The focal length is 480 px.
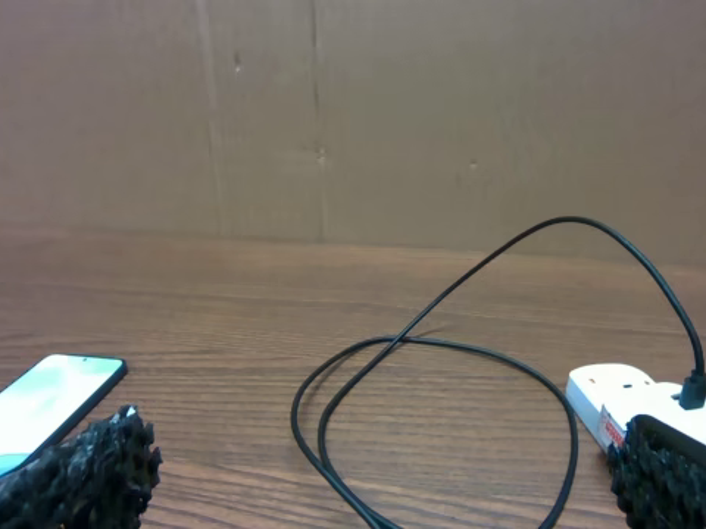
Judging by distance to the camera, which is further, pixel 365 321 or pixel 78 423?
pixel 365 321

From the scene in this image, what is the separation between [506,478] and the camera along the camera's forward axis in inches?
11.83

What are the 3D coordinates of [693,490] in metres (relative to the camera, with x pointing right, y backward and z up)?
(0.052, -0.068, -0.035)

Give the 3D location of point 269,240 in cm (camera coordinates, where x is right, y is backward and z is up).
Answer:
(-11.3, -67.5, 3.4)

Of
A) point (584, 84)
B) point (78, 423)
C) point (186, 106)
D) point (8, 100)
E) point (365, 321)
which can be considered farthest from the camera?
point (8, 100)

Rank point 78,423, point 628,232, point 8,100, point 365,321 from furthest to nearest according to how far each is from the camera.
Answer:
point 8,100
point 628,232
point 365,321
point 78,423

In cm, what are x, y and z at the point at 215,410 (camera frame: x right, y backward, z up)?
(-10.3, -37.0, -11.1)

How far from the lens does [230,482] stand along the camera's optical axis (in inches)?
12.24

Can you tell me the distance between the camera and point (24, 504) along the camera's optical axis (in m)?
0.066

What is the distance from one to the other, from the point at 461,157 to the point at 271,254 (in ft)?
0.886

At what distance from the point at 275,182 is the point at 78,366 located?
32.4cm

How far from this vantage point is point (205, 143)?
0.641 metres

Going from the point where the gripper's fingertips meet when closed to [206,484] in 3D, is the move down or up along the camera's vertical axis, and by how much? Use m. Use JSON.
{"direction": "down", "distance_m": 0.105}

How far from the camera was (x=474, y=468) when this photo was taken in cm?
31.0

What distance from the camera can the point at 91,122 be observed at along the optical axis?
2.177ft

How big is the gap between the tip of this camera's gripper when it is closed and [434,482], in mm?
236

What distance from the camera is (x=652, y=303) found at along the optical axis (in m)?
0.484

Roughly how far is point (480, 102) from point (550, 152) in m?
0.104

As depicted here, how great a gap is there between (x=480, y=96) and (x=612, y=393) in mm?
363

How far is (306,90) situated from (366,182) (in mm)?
134

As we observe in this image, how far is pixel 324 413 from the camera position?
1.178 feet

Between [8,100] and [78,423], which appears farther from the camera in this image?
[8,100]

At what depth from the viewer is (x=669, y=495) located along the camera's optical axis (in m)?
0.075

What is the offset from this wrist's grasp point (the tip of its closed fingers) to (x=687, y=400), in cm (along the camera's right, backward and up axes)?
(19.1, -17.1, -4.7)

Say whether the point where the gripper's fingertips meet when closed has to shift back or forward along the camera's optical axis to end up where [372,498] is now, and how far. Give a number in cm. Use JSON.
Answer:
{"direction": "forward", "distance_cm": 19.9}

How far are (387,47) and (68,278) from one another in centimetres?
45.8

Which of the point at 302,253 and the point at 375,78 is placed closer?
the point at 375,78
